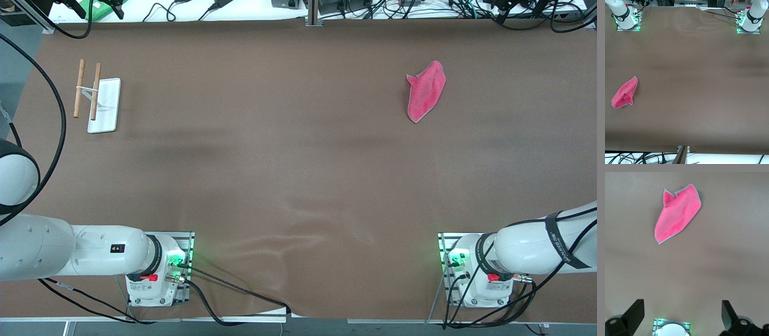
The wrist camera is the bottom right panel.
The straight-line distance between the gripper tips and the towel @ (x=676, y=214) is 403 millimeters.
